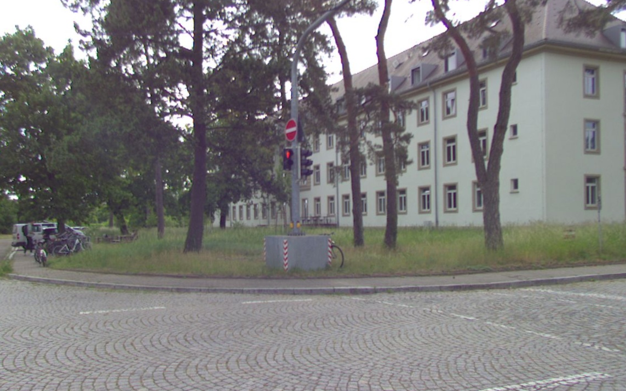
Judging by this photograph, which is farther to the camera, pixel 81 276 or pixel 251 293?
pixel 81 276

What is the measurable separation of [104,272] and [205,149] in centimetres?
756

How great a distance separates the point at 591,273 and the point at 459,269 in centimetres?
349

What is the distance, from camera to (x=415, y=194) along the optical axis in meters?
46.8

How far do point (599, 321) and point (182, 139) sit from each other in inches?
502

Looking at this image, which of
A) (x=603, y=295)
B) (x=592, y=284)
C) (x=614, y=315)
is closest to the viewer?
(x=614, y=315)

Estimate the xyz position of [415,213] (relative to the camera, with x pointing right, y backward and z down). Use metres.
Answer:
(8.29, -46.79, 1.54)

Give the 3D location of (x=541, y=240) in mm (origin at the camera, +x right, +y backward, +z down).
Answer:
(7285, -18709, 1458)

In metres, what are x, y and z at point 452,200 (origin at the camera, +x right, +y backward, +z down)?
(10.39, -43.25, 0.43)

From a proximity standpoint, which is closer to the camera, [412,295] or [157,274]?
[412,295]

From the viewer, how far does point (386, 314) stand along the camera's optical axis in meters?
8.89

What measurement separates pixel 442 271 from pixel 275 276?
4510 millimetres

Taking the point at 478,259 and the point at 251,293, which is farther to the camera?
the point at 478,259

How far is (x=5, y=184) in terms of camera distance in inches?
1118

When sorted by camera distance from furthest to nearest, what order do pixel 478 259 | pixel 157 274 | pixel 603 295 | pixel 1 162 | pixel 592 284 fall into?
1. pixel 1 162
2. pixel 478 259
3. pixel 157 274
4. pixel 592 284
5. pixel 603 295

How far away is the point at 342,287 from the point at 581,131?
30257 millimetres

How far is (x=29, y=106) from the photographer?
101 ft

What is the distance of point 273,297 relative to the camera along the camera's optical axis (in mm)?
12256

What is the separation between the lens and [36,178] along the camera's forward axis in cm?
3062

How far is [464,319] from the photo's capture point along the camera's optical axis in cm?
854

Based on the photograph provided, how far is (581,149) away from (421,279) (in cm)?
2770

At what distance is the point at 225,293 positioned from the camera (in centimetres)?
1247

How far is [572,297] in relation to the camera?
38.3ft
